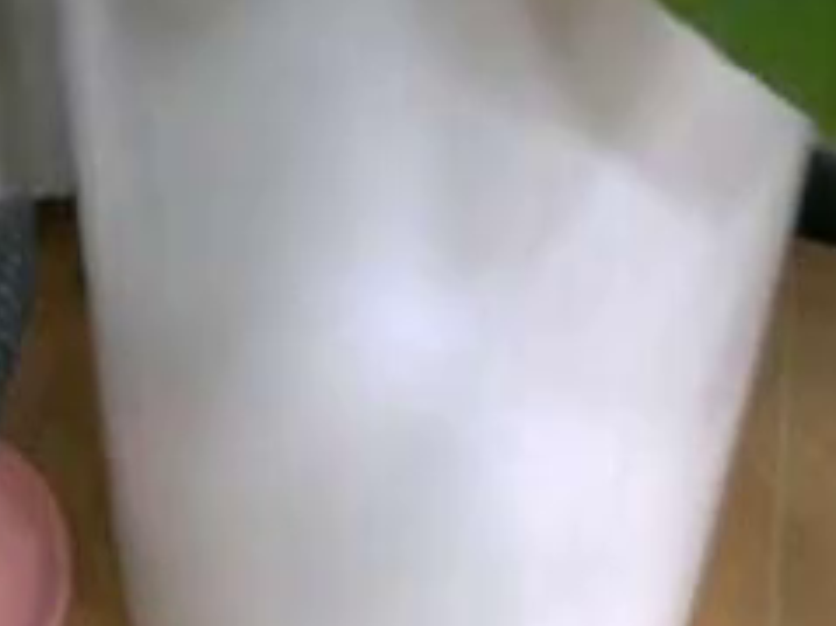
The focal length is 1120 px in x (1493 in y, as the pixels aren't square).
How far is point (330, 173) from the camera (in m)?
0.40
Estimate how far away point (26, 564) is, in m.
0.62
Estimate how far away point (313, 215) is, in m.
0.41
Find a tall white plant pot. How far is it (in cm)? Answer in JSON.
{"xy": [379, 239], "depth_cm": 40.7}
